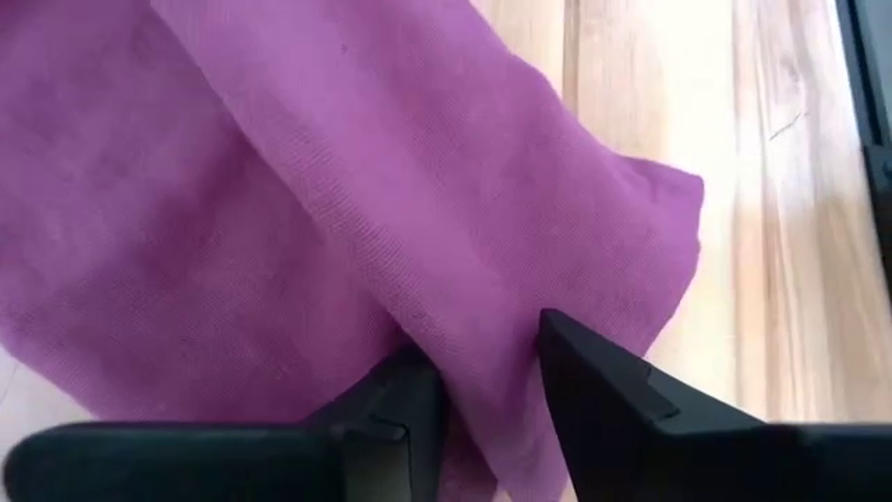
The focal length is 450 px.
Q1. Report the horizontal and vertical correction that brings the gripper in line with the purple cloth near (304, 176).
A1. Left by 4.1 cm; up by 3.8 cm

Q2. Quick one: depth of the purple cloth?
A2. 9.6 cm

